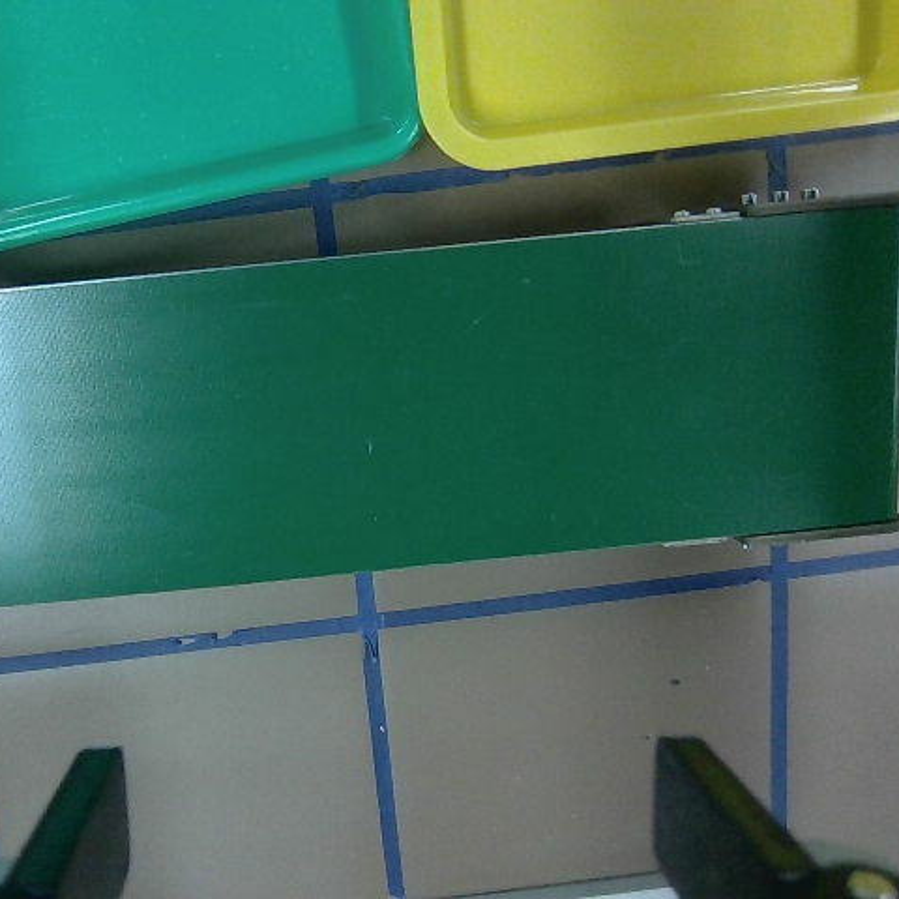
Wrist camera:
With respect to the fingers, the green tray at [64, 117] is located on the left.
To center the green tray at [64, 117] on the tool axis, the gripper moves 142 millimeters to the left and 193 millimeters up.
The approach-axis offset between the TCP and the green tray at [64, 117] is 301 millimeters.
